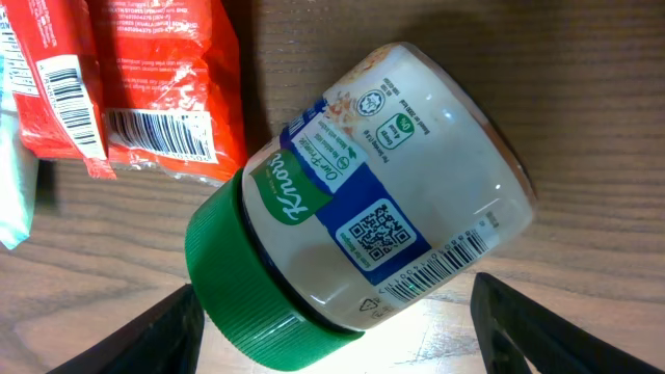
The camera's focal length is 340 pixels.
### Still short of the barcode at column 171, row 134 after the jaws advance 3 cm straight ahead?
Yes.

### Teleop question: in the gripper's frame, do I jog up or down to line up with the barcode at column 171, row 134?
Up.

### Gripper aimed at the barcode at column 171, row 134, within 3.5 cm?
No.

